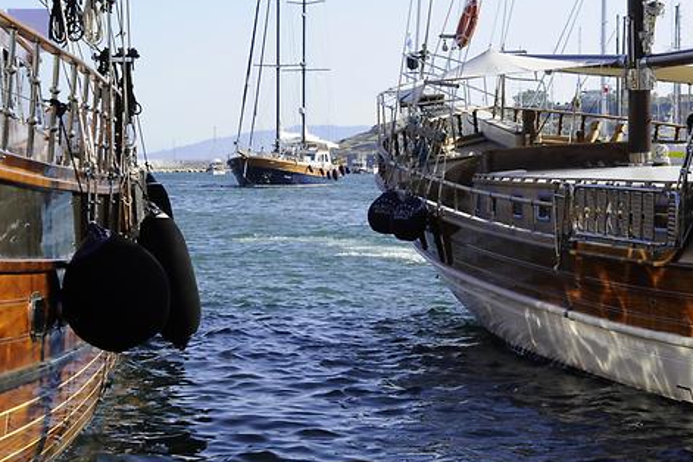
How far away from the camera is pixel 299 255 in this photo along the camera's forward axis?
28582mm

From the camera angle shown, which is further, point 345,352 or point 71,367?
point 345,352

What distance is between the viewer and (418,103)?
19787 mm

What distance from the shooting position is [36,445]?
7.09 metres

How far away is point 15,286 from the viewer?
6.29 metres

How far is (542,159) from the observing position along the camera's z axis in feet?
53.3

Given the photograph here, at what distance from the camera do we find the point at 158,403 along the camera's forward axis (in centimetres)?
1099

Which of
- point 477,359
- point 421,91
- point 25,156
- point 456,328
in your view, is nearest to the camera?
point 25,156

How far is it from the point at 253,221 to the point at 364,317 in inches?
1063

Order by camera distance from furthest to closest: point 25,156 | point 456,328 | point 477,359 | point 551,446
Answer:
point 456,328
point 477,359
point 551,446
point 25,156

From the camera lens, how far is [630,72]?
15.5m

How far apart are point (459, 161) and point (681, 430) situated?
7.41m

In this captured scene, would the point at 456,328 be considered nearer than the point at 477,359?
No

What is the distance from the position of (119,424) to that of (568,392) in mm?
4294

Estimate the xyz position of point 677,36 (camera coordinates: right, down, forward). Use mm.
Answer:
(17910, -10601, 66866)

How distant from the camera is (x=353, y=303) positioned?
19.1m

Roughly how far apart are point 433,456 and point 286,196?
6049 centimetres

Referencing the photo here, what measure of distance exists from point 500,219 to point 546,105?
8.82 metres

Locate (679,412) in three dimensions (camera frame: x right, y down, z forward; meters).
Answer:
(2.82, 1.54, 10.69)

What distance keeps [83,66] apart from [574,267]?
570 centimetres

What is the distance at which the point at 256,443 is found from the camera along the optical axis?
956 centimetres

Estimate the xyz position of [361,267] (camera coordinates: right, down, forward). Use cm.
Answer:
(30, 75, 2578)

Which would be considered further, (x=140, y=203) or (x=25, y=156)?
(x=140, y=203)
